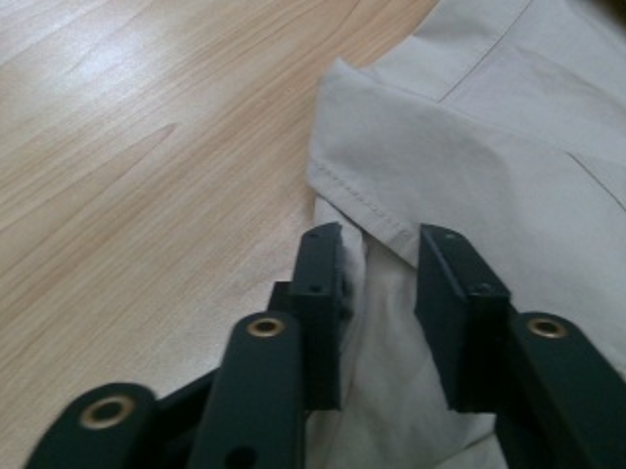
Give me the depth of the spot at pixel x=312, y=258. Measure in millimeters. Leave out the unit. 81
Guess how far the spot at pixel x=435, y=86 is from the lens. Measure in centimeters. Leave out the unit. 13.6
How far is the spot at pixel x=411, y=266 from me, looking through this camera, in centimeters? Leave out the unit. 9.6
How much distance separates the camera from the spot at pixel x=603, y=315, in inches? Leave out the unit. 3.1
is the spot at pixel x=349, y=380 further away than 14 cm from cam No.
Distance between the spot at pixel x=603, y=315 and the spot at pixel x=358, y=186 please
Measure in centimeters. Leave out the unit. 5.6
